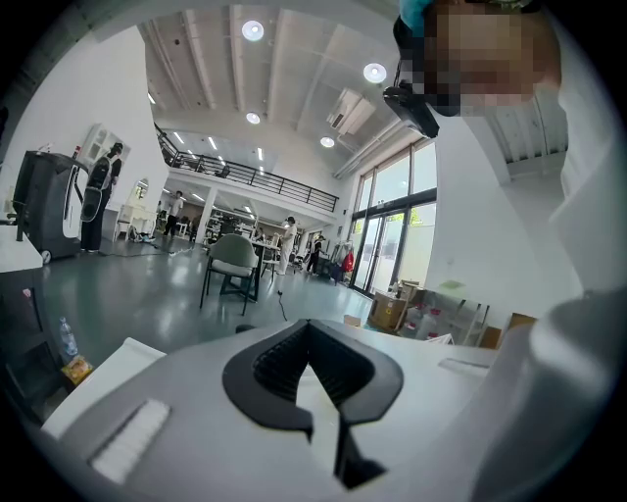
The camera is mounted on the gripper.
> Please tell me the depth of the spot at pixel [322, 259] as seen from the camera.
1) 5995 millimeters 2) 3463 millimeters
1
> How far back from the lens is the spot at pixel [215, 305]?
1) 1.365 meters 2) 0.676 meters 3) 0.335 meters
1
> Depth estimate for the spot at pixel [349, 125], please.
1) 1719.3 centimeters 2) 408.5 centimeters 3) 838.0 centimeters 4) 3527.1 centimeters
2
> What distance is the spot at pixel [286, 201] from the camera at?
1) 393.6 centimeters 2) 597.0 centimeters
2
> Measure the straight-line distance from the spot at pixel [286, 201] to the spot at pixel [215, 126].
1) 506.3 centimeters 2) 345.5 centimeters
1
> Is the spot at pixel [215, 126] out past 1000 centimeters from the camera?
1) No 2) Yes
1
